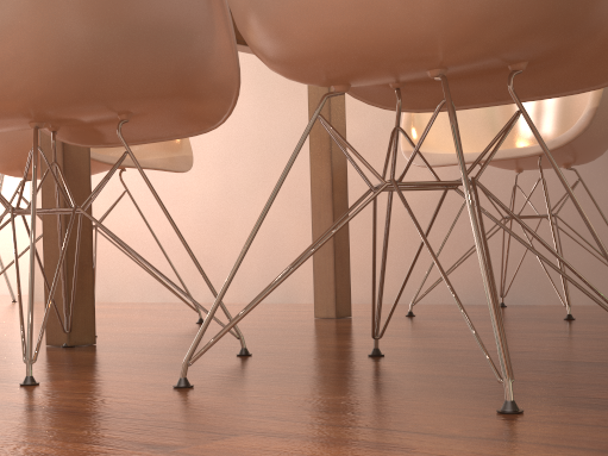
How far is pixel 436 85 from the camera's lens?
1.67m

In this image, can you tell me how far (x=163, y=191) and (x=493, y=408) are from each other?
11.0ft

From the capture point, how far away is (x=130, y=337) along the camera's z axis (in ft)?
7.86

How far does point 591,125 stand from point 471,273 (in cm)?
86

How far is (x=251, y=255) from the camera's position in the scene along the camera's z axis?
4110mm

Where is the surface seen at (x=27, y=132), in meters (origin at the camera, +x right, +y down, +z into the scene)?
(-0.68, -0.23, 2.56)

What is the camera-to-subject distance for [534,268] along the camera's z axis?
11.1 ft

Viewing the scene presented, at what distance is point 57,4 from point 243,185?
2.56m

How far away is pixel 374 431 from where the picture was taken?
3.38 feet

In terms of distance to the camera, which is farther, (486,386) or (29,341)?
(29,341)

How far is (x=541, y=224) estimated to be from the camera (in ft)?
11.1

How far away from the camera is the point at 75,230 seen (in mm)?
2184

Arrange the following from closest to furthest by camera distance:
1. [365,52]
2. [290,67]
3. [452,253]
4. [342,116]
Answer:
[365,52] → [290,67] → [342,116] → [452,253]

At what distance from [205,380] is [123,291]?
123 inches

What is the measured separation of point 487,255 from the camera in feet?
4.27

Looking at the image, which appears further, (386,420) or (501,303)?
(501,303)

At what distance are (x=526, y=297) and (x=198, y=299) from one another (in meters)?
1.45

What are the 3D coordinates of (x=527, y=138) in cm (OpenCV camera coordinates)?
(68, -27, 324)

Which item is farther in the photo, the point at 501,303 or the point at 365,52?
the point at 501,303

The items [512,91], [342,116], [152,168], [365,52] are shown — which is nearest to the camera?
[365,52]

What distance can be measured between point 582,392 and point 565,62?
51 centimetres

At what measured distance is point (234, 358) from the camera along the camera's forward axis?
182cm

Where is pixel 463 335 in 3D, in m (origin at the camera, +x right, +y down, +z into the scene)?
(0.33, 0.23, 2.22)
